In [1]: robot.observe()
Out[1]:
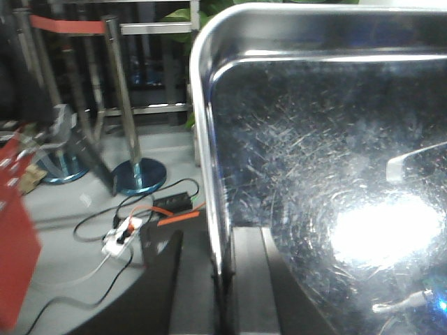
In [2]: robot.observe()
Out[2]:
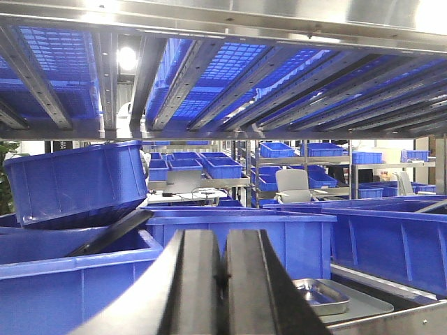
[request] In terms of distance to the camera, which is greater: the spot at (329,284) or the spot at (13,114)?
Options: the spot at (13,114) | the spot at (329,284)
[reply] the spot at (13,114)
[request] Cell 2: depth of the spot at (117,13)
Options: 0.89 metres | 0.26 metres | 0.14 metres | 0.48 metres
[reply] 0.48 metres
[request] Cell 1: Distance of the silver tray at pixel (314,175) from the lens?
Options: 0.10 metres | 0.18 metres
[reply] 0.18 metres
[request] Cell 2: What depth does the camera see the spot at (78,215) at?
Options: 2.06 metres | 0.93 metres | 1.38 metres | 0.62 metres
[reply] 0.93 metres
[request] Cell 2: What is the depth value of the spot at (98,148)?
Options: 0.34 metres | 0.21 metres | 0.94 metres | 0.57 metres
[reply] 0.94 metres
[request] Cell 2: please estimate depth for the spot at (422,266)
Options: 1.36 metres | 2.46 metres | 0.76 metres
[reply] 0.76 metres
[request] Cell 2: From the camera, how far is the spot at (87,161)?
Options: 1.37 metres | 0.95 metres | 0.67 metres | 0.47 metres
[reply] 0.95 metres
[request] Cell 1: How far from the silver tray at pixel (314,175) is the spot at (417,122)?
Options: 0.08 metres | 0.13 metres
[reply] 0.08 metres
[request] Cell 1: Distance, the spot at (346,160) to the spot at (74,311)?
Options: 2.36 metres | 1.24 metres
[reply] 1.24 metres
